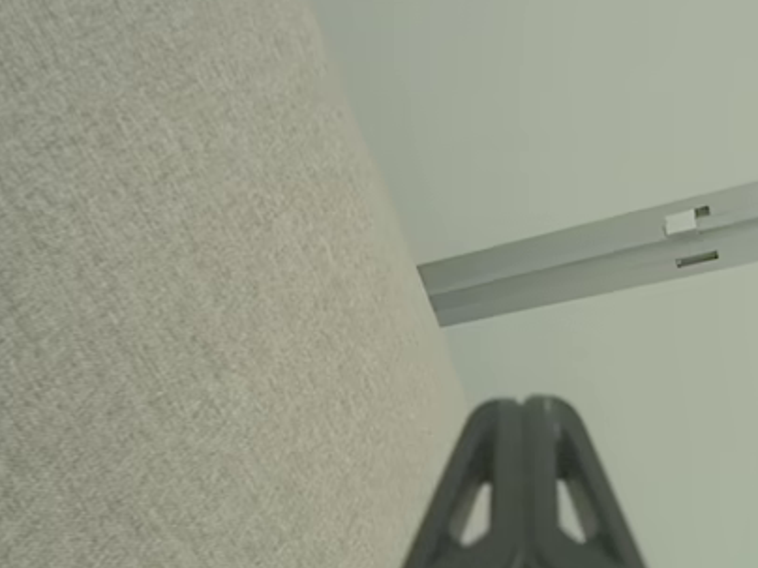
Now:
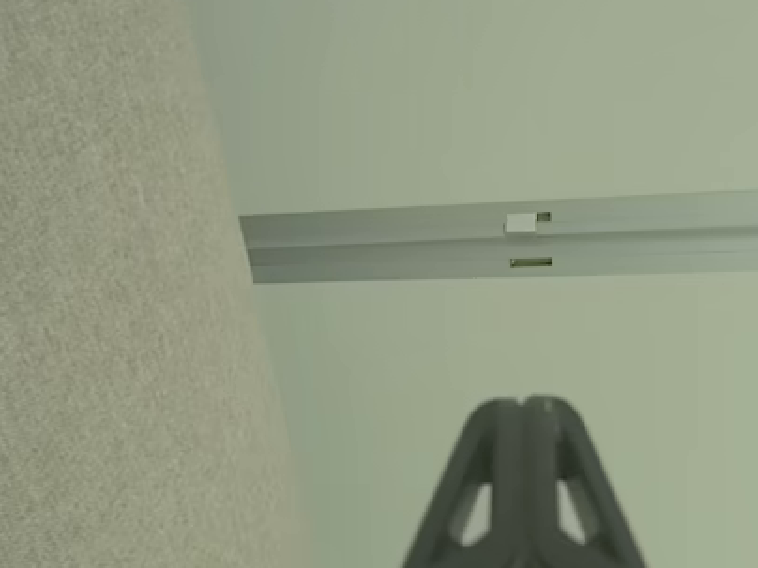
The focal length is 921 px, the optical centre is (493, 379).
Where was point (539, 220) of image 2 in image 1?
[698, 216]
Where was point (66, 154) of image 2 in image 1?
[263, 225]
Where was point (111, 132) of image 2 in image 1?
[296, 199]
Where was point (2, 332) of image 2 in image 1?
[236, 387]
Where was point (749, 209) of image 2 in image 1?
out of view
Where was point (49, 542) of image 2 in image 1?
out of view
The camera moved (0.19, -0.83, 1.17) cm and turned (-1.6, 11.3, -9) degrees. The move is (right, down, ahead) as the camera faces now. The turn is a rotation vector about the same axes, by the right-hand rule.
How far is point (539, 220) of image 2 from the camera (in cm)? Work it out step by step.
Match in image 1: (698, 216)
Lens distortion: small
Without the rotation = (698, 216) rotated by (1.6, -11.3, 9) degrees = (539, 213)
Shift in y = 213 − 220 = -7 px, too small to triangulate
Depth ≈ 68.4 cm
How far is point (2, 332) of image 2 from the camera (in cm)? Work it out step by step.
Match in image 1: (236, 387)
Lens distortion: small
Without the rotation = (236, 387) rotated by (1.6, -11.3, 9) degrees = (31, 302)
Shift in y = 302 − 332 = -30 px
Pixels from centre = 302 − 379 = -77 px
Depth = (focal length × move down − pixels from centre × move ahead) ÷ shift = (921 × (-0.83) − (-77) × 1.17) ÷ (-30) = (-764.43 − (-90.09)) ÷ (-30) = -674.34 ÷ (-30) = 22.5 cm
